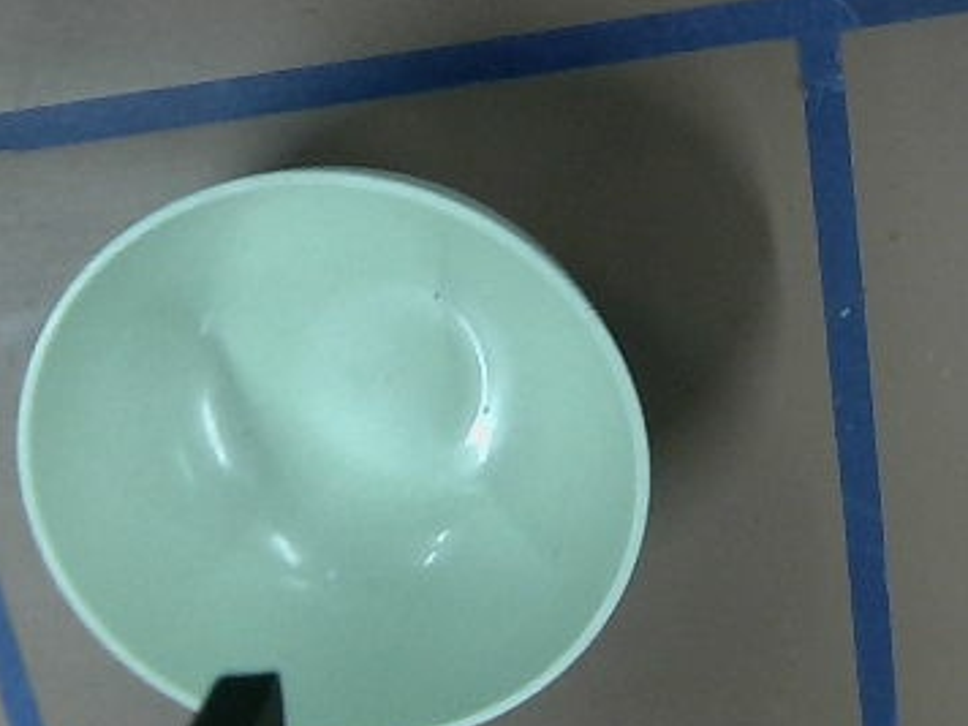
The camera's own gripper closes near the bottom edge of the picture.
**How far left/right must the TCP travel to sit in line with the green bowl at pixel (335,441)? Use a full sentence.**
The lateral move that lines the hand up with the green bowl at pixel (335,441) is 7.2 centimetres to the left.

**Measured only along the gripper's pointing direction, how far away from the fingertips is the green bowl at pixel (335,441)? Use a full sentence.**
In the gripper's forward direction, the gap from the tips to the green bowl at pixel (335,441) measures 16.3 centimetres.

